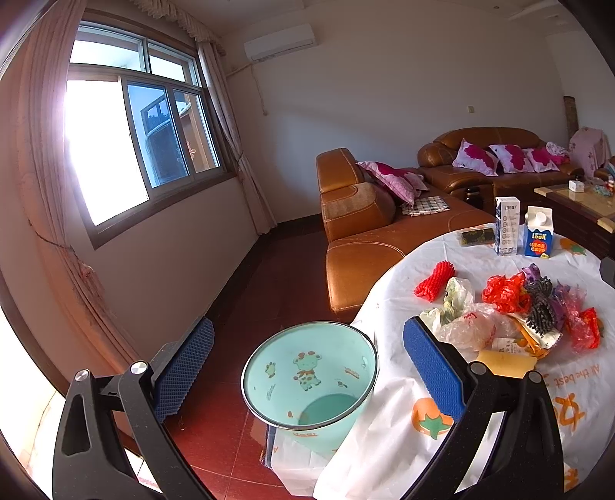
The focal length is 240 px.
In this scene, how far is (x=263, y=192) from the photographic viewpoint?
9.166ft

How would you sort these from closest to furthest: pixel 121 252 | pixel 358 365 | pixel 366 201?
pixel 358 365, pixel 121 252, pixel 366 201

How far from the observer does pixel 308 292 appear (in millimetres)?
1702

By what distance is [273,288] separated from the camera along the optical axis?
1.89 m

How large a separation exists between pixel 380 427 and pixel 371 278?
75.7 cm

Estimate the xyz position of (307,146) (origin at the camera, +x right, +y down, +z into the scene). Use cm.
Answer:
(-0.9, -123.0, 256.3)

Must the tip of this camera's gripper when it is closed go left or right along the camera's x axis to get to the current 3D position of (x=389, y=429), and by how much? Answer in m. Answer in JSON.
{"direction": "right", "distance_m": 0.104}

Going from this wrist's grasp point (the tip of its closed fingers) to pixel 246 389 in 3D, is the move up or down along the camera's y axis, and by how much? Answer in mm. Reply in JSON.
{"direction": "down", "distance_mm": 187}

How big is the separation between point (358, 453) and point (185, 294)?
4.714 feet

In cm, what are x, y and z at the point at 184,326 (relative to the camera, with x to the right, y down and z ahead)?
(-76.7, 45.8, 128.5)

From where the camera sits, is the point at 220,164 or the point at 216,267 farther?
the point at 220,164

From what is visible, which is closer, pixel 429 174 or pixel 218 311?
pixel 218 311

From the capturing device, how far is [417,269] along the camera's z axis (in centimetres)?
47.5

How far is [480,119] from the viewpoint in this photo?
2.11 meters

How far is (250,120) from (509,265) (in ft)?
9.32

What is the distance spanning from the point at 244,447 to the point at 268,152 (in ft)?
9.02

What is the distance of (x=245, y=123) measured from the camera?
8.083 ft

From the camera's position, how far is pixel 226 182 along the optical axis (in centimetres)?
219.9

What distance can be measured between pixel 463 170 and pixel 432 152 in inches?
21.18

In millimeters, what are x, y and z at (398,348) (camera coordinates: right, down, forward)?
(130, 137, 304)

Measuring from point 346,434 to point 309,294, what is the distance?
137.8cm

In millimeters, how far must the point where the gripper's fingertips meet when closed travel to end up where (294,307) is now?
1488

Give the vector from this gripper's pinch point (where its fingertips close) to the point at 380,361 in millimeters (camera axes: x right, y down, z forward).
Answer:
(105, 123, 178)

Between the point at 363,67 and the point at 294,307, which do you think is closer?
the point at 294,307

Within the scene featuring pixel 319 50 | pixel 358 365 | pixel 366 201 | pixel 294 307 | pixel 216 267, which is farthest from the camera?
pixel 319 50

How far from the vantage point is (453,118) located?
2.19 metres

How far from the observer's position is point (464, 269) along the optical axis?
427 millimetres
